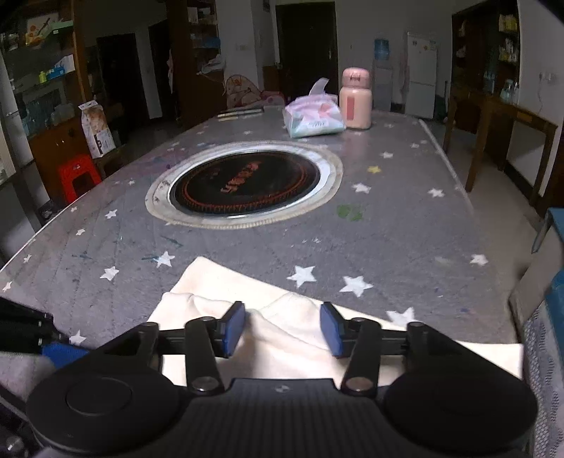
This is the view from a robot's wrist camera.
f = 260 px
Which is at a greater distance from the camera, the point at (333, 55) or the point at (472, 316)? Use a full sentence.
=> Checking the point at (333, 55) against the point at (472, 316), the farther from the camera turns out to be the point at (333, 55).
Quick one: depth of the point at (97, 101)? Use a full sentence.
=> The point at (97, 101) has a depth from the camera of 153.9 cm.
How far does the camera sit from the point at (89, 344)? Use a full sentence.
=> Relative to the camera, the point at (89, 344) sits at a depth of 17.0 cm.
Given the point at (324, 132) and the point at (173, 37), return the one farther from the camera. Use a full sentence.
=> In terms of distance to the camera, between the point at (324, 132) and the point at (173, 37) the larger belongs to the point at (173, 37).
Where along the depth axis is the point at (281, 137), counting from the camera? Use a full sentence.
=> Measured from the camera, the point at (281, 137) is 54.3 cm away.
